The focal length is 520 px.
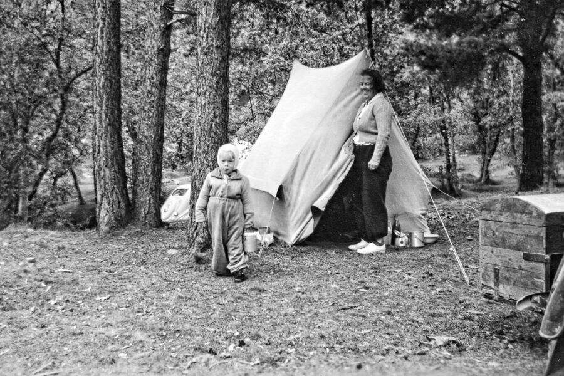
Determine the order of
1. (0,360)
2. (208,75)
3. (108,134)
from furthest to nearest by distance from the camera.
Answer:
(108,134) → (208,75) → (0,360)

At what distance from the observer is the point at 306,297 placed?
4574 mm

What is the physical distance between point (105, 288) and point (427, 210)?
4.42 m

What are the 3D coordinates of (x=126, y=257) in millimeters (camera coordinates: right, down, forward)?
(-1879, 843, 6305)

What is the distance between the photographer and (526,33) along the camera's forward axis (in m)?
10.3

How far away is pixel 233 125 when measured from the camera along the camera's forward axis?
14219mm

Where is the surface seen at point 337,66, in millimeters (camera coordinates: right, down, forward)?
(799, -1747, 7527)

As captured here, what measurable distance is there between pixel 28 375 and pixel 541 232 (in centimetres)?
324

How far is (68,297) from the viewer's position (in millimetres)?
4711

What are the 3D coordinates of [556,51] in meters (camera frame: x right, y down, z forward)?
(8.17, -4.06, 15.57)

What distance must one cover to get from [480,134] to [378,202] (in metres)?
14.9

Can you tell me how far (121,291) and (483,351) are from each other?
3.17 meters

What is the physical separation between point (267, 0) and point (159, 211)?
12.6 feet

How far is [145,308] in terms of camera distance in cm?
436

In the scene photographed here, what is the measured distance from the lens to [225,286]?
496cm

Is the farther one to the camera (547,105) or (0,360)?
(547,105)

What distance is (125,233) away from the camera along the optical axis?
7.58 m

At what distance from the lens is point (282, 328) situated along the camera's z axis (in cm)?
384

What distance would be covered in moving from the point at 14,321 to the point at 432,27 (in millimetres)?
9517

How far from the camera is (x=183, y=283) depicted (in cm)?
507

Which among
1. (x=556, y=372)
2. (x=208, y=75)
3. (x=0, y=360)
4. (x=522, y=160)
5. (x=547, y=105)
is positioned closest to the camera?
(x=556, y=372)

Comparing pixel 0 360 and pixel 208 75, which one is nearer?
pixel 0 360

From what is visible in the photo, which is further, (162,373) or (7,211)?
(7,211)
